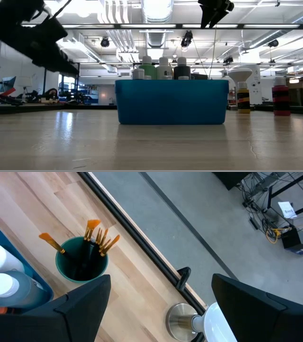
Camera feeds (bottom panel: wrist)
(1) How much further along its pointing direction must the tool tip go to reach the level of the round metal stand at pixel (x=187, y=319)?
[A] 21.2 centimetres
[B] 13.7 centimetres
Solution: A
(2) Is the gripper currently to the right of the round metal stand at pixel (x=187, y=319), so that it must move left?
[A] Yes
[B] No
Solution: B
